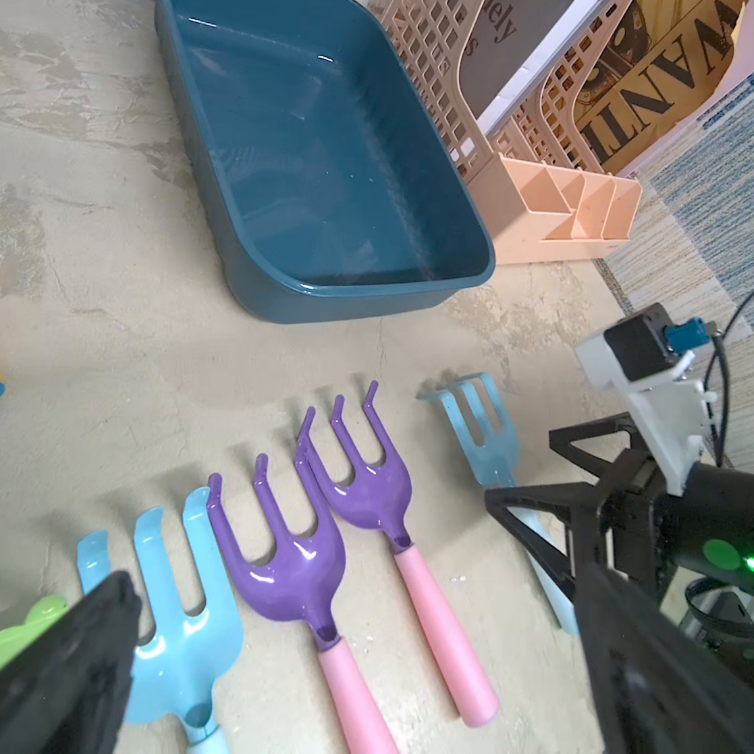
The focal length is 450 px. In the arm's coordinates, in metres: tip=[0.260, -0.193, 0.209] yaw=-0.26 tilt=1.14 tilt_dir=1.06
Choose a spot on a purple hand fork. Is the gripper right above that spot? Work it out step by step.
Purple hand fork: pixel (289, 589)
Going straight down, the gripper lands at: (189, 642)
Gap right in the picture ≈ 0.050 m
Gap up in the picture ≈ 0.026 m
Picture right, in the arm's axes = (cos(yaw), sin(yaw)) = (cos(-0.26), sin(-0.26)) = (0.966, -0.257)
Picture up, in the arm's axes = (-sin(yaw), cos(yaw)) = (0.257, 0.966)
Move = gap right × picture right + gap up × picture up = 0.050 × (0.966, -0.257) + 0.026 × (0.257, 0.966) = (0.055, 0.012) m
Goal = tip + move = (0.260, -0.193) + (0.055, 0.012) = (0.315, -0.181) m
Length of the move = √(0.055² + 0.012²) = 0.056 m
Lined up (within 0.02 m)? 0.056 ≥ 0.02, so no
